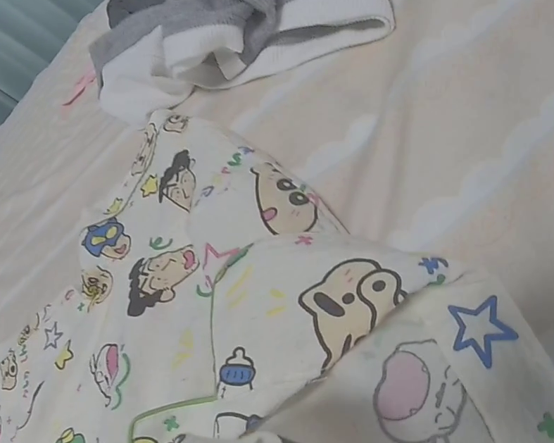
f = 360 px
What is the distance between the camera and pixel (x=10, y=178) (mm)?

622 millimeters

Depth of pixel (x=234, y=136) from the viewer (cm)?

24.3 centimeters

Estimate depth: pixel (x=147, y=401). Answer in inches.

6.9 inches

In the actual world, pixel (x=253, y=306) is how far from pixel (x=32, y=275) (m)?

0.333 meters

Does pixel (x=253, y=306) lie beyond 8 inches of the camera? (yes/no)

no

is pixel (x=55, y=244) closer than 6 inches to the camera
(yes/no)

no

